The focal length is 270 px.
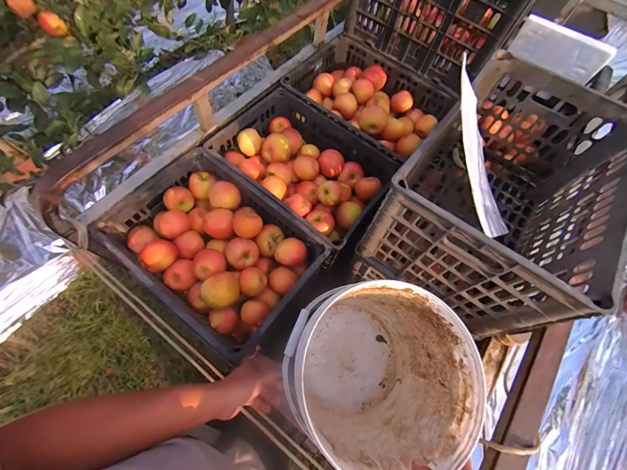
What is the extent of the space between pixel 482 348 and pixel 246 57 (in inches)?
36.70

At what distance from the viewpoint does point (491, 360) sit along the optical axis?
588mm

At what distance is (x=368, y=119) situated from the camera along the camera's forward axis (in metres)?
0.880

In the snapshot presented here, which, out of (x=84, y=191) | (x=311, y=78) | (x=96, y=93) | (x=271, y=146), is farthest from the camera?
(x=96, y=93)

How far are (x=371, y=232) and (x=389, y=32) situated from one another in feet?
2.548

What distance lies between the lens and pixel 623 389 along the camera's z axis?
1186 mm

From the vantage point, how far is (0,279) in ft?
4.274

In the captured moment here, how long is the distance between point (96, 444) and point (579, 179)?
1040 mm

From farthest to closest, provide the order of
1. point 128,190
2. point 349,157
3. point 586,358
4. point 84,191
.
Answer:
point 84,191 > point 586,358 > point 349,157 > point 128,190

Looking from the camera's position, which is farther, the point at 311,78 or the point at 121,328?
the point at 121,328

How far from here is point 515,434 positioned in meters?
0.406

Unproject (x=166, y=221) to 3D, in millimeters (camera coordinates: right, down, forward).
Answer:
(-366, -33, 679)

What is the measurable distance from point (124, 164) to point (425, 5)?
65.01 inches

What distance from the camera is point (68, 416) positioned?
13.53 inches

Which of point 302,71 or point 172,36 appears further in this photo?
point 172,36

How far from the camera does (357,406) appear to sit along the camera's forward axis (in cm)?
57.5

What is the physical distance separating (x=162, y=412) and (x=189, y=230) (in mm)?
454

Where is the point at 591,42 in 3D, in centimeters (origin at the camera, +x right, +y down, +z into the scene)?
(93.1, -64.6, 91.6)

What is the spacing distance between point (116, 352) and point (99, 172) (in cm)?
98.4

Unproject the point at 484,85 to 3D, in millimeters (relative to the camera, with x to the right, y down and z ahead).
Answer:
(402, -350, 640)

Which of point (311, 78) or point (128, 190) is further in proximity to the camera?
point (311, 78)

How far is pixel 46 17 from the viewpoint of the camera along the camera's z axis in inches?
40.67

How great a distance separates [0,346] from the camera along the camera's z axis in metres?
1.253
